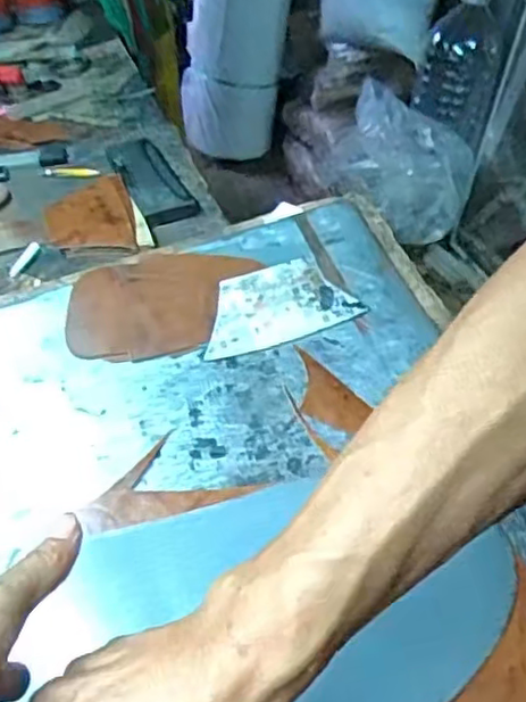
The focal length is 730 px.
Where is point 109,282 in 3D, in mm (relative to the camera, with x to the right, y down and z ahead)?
(-124, -55, 589)

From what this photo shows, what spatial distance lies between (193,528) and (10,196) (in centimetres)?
44.1

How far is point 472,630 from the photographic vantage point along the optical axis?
1.270 feet

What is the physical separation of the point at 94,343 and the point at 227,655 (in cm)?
32.0

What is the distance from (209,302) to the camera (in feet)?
1.87

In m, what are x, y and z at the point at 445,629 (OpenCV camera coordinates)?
(0.095, 0.144, 0.388)

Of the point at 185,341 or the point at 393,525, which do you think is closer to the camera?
the point at 393,525

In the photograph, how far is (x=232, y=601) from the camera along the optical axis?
293 millimetres

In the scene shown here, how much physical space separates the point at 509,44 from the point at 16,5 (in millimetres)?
1146

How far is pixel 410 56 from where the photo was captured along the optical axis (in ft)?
5.84

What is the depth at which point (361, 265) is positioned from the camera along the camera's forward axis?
1.887 ft

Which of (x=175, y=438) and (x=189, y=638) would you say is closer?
(x=189, y=638)

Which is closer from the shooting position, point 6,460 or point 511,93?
point 6,460

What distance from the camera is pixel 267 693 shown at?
0.901ft

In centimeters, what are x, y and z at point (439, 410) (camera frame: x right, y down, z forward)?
(6.9, 2.3, 28.6)

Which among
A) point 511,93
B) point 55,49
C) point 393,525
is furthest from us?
point 511,93

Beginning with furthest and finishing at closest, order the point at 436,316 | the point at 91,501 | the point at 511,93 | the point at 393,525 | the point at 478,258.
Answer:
the point at 478,258 → the point at 511,93 → the point at 436,316 → the point at 91,501 → the point at 393,525

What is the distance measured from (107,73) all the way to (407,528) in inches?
33.48

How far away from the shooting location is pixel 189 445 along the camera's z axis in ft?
1.59

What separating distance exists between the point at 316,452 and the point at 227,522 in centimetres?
7.2

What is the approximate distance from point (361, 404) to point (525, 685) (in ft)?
0.62

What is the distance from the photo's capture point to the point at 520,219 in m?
1.91

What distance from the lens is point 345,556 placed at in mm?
277
